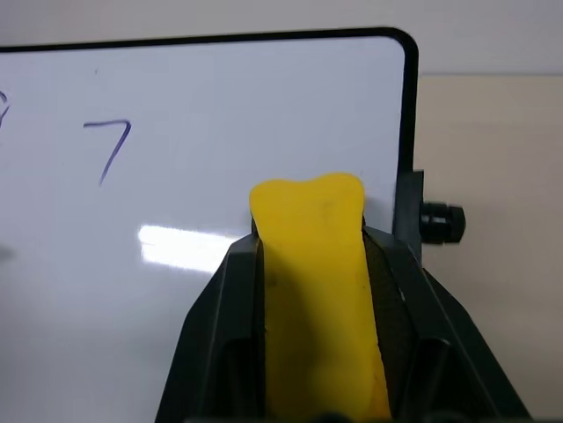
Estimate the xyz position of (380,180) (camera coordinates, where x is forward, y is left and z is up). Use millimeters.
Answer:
(116, -34, 10)

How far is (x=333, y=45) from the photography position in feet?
0.437

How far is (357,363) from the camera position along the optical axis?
0.269 feet

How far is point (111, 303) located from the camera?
0.369 ft

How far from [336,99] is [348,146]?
0.020 metres

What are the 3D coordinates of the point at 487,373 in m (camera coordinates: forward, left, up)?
(0.057, -0.035, -0.027)

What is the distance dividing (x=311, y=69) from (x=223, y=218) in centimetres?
6.6

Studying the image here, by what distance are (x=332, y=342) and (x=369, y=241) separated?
27 mm

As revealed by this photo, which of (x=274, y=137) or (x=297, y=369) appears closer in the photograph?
(x=297, y=369)

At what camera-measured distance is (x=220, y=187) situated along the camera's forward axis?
12.3cm

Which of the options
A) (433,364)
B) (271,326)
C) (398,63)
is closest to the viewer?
(433,364)

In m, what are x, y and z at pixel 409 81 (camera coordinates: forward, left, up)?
(0.123, -0.047, 0.046)

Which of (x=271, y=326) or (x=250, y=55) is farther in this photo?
(x=250, y=55)

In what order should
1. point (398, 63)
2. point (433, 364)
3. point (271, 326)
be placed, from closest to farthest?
point (433, 364)
point (271, 326)
point (398, 63)

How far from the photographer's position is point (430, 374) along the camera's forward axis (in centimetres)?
6.3

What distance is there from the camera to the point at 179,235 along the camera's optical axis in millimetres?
118

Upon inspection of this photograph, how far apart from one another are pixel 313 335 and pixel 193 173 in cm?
7.3

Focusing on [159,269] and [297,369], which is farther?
[159,269]

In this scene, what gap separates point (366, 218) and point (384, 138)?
2.9 cm

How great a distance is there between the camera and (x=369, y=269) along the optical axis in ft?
0.290

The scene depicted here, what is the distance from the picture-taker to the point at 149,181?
0.130 meters

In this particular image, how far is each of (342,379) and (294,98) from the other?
0.314 ft

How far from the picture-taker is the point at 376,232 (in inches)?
3.70
